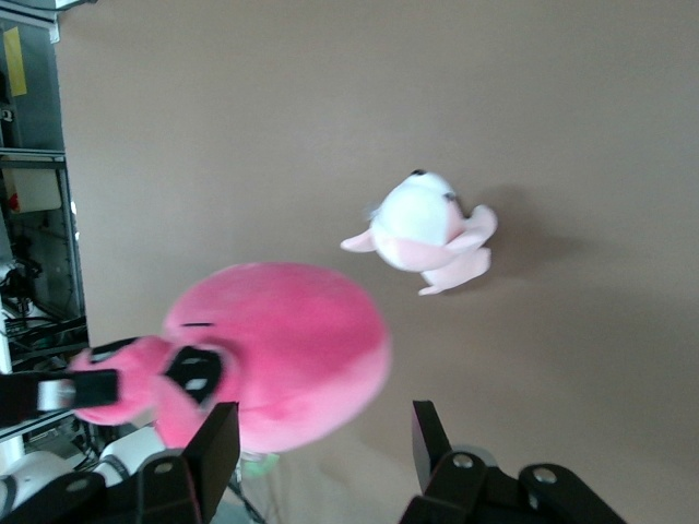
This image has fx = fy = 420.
how far do my fingers have to go to hit the pink toy at <418, 231>, each way
Reply in plain English.
Relative to the gripper's fingertips, the pink toy at <418, 231> is positioned 8 cm right, 6 cm up and 29 cm forward.

